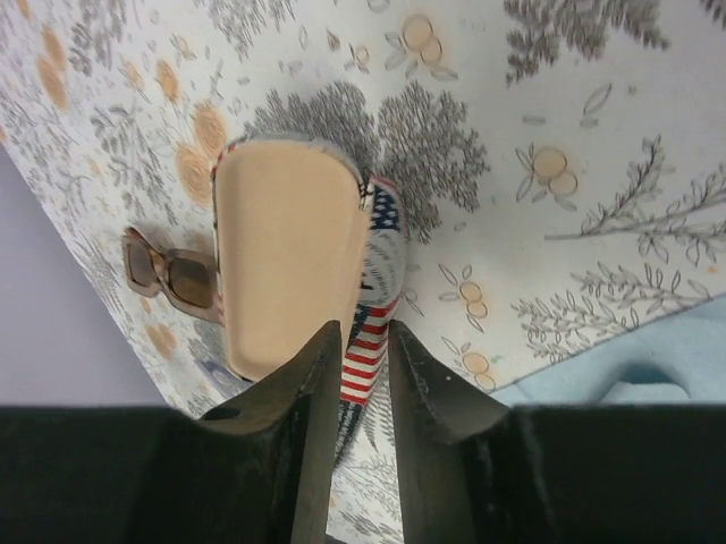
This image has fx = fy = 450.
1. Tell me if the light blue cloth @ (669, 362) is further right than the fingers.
Yes.
